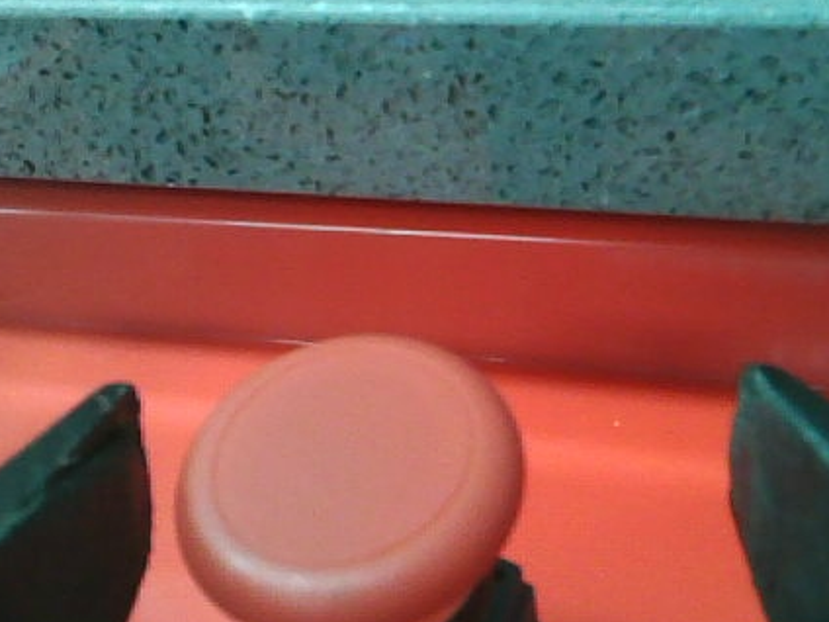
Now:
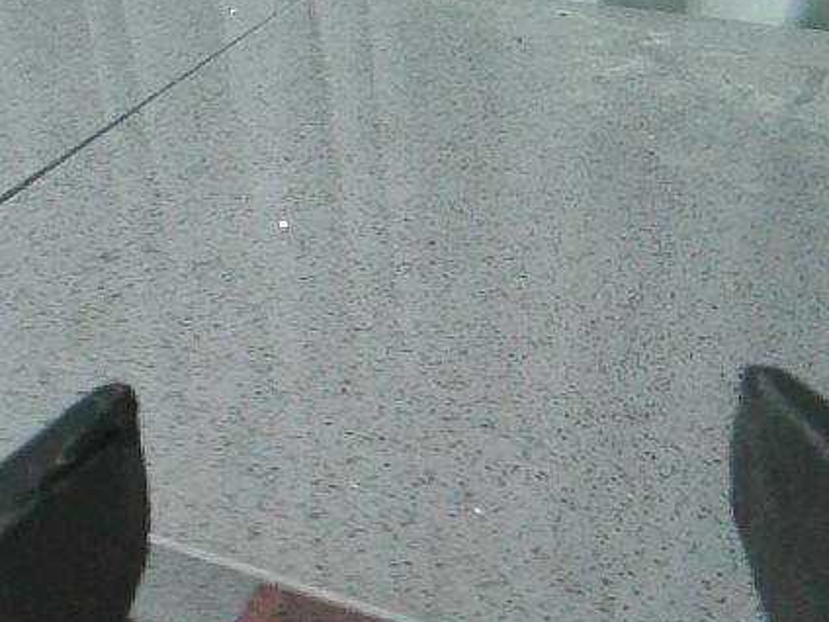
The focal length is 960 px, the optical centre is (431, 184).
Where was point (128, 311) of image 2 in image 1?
out of view
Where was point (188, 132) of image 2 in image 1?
out of view
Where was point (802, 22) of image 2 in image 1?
out of view
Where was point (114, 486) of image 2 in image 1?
on the gripper
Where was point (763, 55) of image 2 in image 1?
out of view
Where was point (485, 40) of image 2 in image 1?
out of view
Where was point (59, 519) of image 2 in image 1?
on the gripper
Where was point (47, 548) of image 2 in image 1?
on the gripper
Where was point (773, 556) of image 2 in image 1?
on the gripper
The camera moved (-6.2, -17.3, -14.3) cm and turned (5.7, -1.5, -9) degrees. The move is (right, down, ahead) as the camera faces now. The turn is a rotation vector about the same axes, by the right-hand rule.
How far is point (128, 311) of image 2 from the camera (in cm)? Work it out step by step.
Match in image 1: out of view, so can't triangulate
Estimated depth ≈ 46.2 cm
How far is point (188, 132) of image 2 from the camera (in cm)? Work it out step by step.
Match in image 1: out of view, so can't triangulate
Estimated depth ≈ 62.2 cm
